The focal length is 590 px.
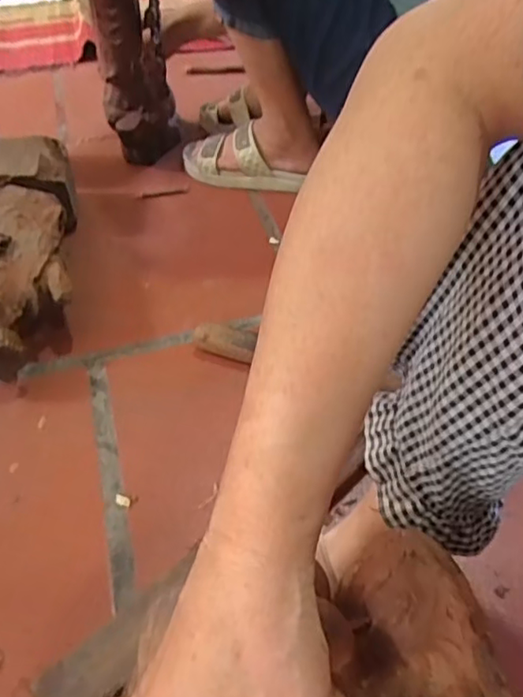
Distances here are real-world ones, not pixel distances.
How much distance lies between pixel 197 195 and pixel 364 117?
712 mm

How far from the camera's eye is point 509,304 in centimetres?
26.0

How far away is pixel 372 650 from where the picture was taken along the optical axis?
0.975ft

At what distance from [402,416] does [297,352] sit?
175 millimetres

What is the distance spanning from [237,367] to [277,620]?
1.582 ft

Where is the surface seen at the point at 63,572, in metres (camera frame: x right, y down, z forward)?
(-0.163, 0.189, 0.533)

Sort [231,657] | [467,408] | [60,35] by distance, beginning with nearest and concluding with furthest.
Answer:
1. [231,657]
2. [467,408]
3. [60,35]

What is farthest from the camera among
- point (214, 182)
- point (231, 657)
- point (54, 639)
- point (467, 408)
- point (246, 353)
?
point (214, 182)

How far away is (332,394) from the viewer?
21.8cm

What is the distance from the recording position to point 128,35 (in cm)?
84.3

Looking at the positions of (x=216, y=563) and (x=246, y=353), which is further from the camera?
(x=246, y=353)

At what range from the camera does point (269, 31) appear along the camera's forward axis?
0.712 metres

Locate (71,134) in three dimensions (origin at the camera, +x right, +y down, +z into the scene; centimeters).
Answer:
(-31.4, -36.2, 104.4)

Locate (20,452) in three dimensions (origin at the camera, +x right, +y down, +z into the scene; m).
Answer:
(-0.229, 0.101, 0.616)

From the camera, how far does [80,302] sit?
0.749m

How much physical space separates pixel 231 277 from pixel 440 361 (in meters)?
0.494

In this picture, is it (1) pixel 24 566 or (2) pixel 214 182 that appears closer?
(1) pixel 24 566

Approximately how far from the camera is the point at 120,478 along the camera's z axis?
0.594 meters

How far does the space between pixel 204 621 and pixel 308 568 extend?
0.038m

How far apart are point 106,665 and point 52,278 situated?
398mm

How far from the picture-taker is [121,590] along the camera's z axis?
1.697 feet

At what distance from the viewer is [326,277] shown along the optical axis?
0.714 feet
